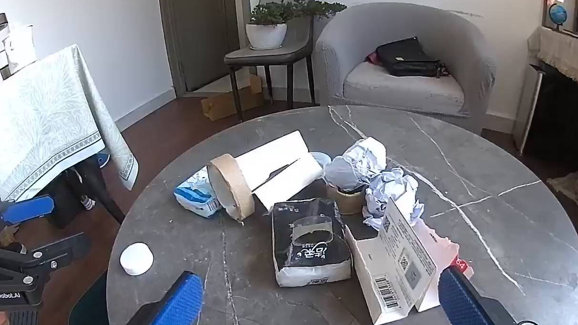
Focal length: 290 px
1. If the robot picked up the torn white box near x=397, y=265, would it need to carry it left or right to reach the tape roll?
left
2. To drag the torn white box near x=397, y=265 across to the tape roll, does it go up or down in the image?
up
